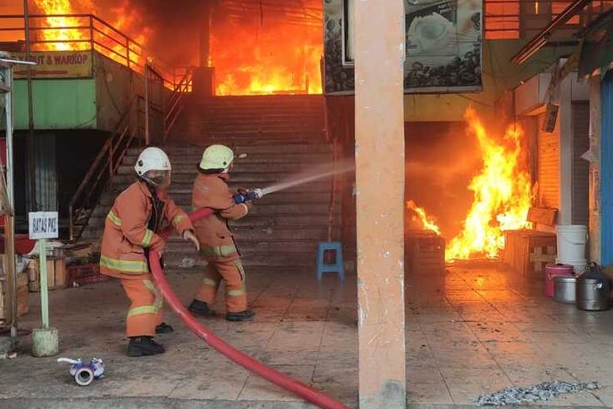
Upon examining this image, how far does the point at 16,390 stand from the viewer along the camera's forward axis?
4441 mm

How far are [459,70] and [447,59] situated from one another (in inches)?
9.2

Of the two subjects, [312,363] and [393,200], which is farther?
[312,363]

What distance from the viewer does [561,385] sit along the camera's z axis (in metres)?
4.32

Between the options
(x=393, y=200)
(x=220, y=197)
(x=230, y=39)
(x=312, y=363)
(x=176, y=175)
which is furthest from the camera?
(x=230, y=39)

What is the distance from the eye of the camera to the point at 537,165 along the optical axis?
10.7 m

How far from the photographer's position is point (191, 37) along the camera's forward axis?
74.2 feet

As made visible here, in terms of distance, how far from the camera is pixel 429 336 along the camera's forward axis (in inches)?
229

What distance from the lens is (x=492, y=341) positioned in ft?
18.2

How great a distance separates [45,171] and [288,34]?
47.3 feet

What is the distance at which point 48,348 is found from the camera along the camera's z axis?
17.4 ft

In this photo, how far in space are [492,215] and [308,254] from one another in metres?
4.12

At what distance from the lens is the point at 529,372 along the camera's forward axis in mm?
4648

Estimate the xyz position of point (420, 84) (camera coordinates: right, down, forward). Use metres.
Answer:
(1.58, -1.66, 8.08)

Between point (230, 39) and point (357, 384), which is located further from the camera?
point (230, 39)

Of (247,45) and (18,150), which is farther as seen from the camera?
(247,45)

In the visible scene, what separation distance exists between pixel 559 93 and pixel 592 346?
15.9 feet

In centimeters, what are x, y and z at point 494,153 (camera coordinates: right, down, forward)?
(396, -108, 1229)

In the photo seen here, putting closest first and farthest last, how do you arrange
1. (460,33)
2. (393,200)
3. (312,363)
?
(393,200) < (312,363) < (460,33)

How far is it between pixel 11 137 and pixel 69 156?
8.30 meters

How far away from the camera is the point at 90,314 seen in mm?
7048

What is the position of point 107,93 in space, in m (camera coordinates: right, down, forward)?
(-4.43, -2.47, 12.95)

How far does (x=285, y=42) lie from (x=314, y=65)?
159cm
